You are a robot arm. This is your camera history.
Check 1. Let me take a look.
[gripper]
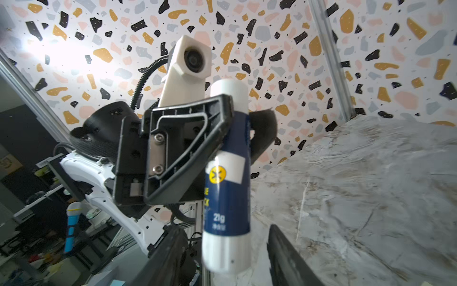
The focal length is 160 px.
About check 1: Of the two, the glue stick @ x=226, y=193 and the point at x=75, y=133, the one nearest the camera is the glue stick @ x=226, y=193.
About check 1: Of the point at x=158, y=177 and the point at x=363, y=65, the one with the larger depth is the point at x=363, y=65.
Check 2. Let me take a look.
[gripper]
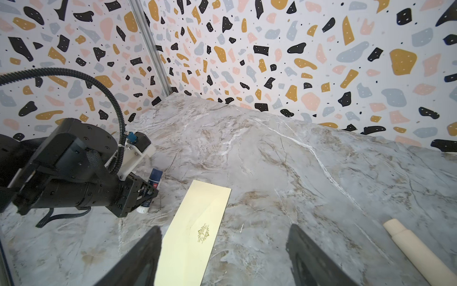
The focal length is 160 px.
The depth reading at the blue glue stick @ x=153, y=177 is 39.0 cm.
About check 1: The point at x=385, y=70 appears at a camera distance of 50.5 cm.
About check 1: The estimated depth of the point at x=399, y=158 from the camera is 40.5 cm.
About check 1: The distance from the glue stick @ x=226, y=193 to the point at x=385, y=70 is 70.0 cm.
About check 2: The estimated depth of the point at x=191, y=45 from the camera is 64.8 cm.
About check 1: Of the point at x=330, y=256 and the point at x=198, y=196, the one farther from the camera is the point at x=330, y=256.
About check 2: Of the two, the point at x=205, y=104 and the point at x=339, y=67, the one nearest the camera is the point at x=339, y=67.
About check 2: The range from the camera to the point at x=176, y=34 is 65.5 cm.
